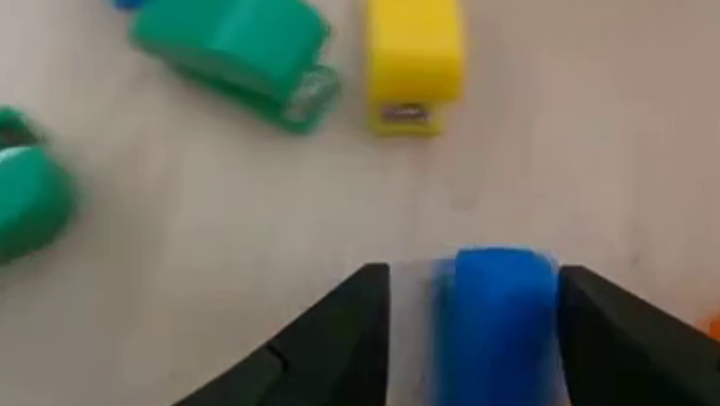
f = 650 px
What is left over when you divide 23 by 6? The remainder is 5.
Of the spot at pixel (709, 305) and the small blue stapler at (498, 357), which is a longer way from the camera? The spot at pixel (709, 305)
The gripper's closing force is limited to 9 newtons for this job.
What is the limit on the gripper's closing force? The closing force is limited to 9 newtons.
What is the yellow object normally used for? It is normally used for fastening sheets of paper together.
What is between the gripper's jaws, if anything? A blue object with a rounded end
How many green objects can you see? Two green objects
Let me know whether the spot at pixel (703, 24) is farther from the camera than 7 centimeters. Yes
